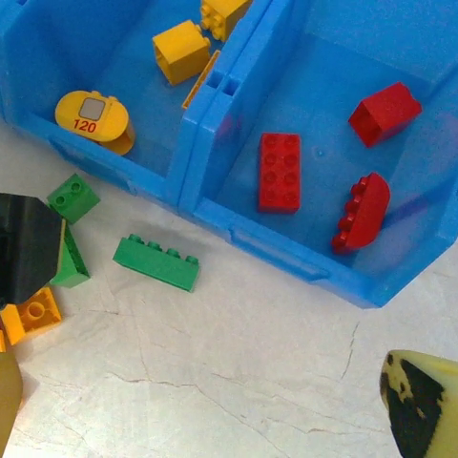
The long green brick — how long is it (centimetres)? Number only.
6.4
Figure out whether the long green brick or the containers is nearer the camera.
containers
I'd like to know the width of the long green brick. Measure in centimetres. Number only.
2.3
